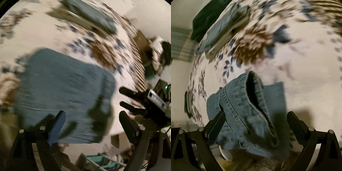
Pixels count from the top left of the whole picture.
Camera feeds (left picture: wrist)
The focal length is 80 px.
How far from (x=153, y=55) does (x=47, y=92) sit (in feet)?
5.79

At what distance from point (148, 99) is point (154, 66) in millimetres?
1724

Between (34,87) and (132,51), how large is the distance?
0.63 meters

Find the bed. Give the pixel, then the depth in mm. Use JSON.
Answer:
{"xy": [41, 30], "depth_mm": 202}

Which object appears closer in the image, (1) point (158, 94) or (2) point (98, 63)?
(1) point (158, 94)

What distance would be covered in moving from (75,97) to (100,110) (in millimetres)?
91

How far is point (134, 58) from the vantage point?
1.600ft

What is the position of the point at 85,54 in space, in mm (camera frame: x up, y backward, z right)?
(112, -280, 0)

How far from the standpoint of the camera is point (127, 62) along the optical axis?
41.1 cm

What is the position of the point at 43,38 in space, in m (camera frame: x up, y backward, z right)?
(0.154, -0.202, -0.140)

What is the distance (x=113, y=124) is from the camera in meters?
0.26

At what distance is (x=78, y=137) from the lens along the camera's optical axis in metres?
0.18

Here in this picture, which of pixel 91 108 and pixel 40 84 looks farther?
pixel 91 108

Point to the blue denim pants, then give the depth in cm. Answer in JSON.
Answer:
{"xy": [63, 91], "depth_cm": 20.1}

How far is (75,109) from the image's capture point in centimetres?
20.4

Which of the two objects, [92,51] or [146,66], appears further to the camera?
[146,66]

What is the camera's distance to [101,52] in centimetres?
32.1

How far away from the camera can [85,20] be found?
265 millimetres

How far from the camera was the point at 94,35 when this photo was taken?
1.073 feet
